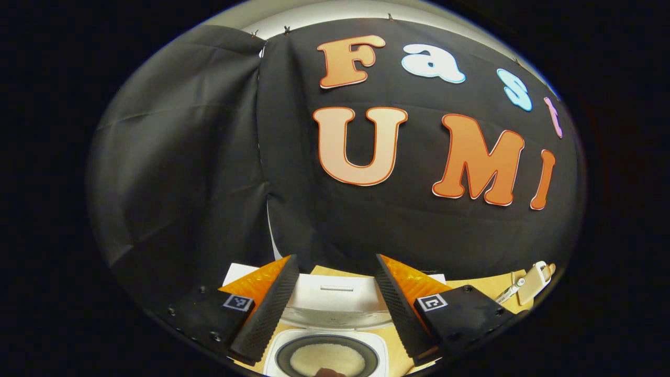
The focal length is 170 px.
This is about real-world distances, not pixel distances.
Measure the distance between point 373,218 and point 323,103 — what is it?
20.19 inches

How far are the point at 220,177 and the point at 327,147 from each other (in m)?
0.448

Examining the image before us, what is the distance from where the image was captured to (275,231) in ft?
2.964

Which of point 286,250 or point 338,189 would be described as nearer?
point 338,189

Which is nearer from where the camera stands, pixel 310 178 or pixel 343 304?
pixel 343 304

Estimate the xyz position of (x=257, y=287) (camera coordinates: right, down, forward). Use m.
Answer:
(-0.051, 0.072, 0.084)

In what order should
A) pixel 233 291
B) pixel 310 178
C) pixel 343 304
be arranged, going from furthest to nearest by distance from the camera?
pixel 310 178 > pixel 343 304 > pixel 233 291

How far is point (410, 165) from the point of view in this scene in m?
0.469

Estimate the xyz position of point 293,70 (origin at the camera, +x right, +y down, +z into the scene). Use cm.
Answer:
(-19.0, -62.9, 56.7)

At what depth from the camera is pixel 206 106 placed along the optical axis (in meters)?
0.409

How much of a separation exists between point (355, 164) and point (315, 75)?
0.449m

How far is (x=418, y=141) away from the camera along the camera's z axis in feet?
1.430

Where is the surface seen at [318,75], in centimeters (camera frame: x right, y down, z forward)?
(-6.3, -51.9, 51.0)

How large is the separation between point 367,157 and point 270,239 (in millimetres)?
782

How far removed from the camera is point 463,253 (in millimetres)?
430

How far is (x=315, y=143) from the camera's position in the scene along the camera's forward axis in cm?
62.6

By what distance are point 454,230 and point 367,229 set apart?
12.55 inches

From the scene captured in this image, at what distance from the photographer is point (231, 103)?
52.5 centimetres

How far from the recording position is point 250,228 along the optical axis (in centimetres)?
75.6

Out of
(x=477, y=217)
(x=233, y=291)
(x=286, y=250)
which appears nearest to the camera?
(x=233, y=291)

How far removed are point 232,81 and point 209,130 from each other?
0.293 metres

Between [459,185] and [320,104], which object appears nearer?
[459,185]

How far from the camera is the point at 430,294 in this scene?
0.071m
